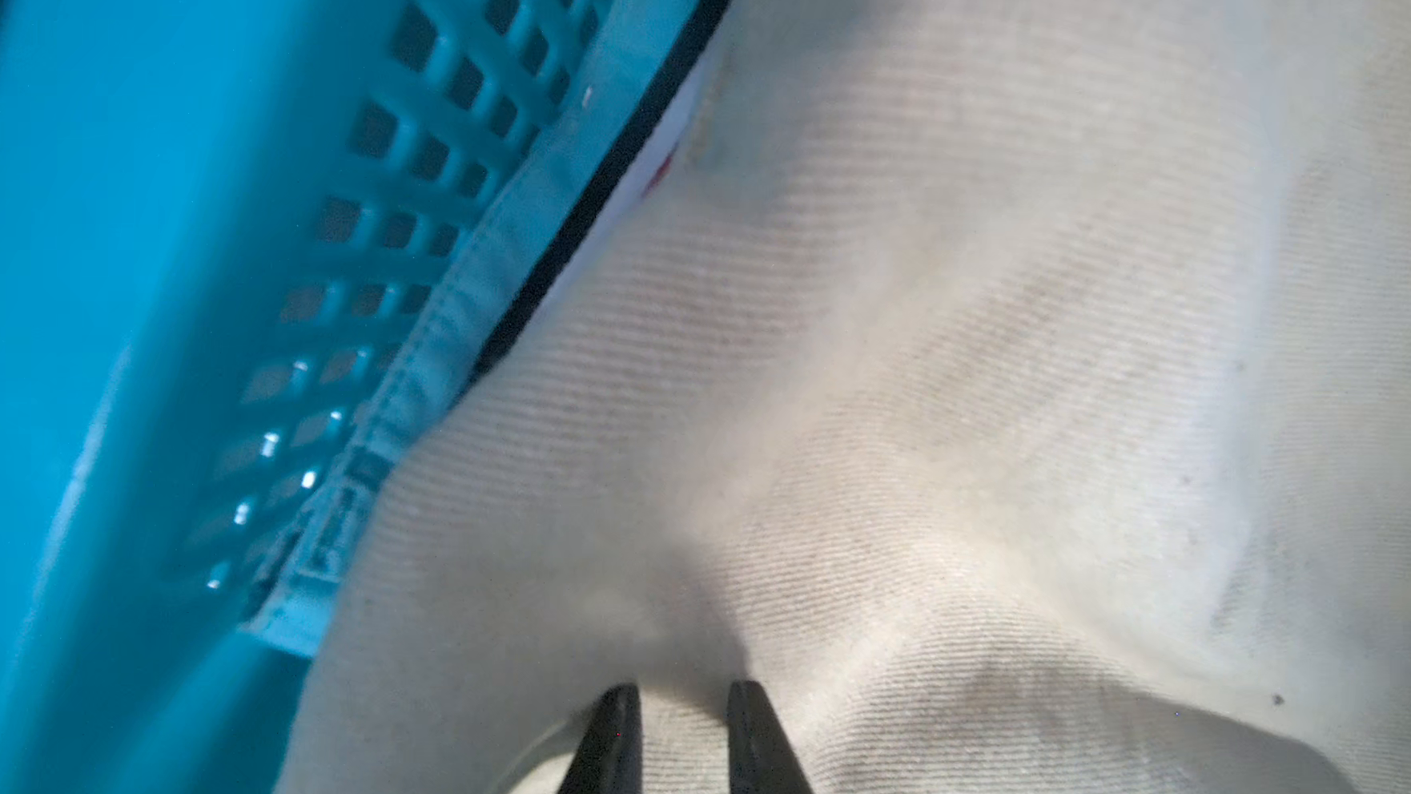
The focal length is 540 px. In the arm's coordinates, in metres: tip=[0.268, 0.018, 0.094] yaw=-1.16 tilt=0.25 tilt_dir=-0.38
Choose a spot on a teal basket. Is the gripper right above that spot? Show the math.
Teal basket: at (150, 268)
Spot straight below the gripper: (690, 670)
Error right in the picture ≈ -0.053 m
Error up in the picture ≈ 0.070 m
Picture right, in the arm's axes = (cos(yaw), sin(yaw)) = (cos(-1.16), sin(-1.16)) = (0.399, -0.917)
Picture up, in the arm's axes = (-sin(yaw), cos(yaw)) = (0.917, 0.399)
Move = error right × picture right + error up × picture up = -0.053 × (0.399, -0.917) + 0.070 × (0.917, 0.399) = (0.043, 0.077) m
Goal = tip + move = (0.268, 0.018) + (0.043, 0.077) = (0.311, 0.095) m
Distance to move = √(0.043² + 0.077²) = 0.088 m
Lined up (within 0.02 m)? 0.088 ≥ 0.02, so no
